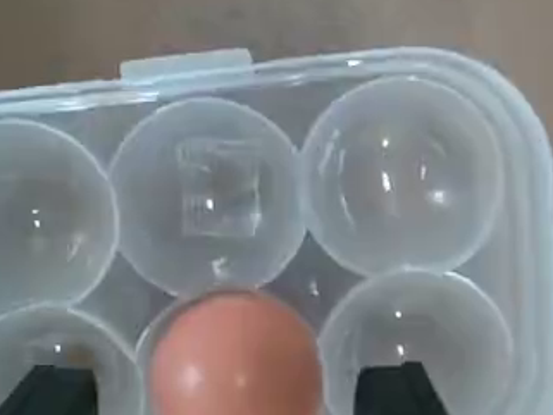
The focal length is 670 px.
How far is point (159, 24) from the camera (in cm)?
18.7
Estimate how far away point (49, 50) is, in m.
0.19
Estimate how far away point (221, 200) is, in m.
0.17
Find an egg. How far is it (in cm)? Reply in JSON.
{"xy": [235, 369], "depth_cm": 15.0}
